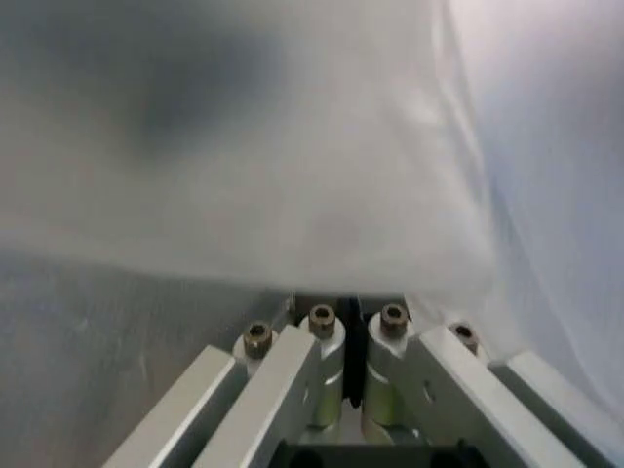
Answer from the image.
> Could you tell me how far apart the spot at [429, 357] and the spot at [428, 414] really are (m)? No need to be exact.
0.01
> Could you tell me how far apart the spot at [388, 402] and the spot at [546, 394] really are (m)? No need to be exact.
0.04
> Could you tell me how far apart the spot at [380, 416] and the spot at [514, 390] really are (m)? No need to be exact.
0.04
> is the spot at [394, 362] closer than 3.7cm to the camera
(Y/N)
N
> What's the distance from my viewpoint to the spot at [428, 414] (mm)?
75
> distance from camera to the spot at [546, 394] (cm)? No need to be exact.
6
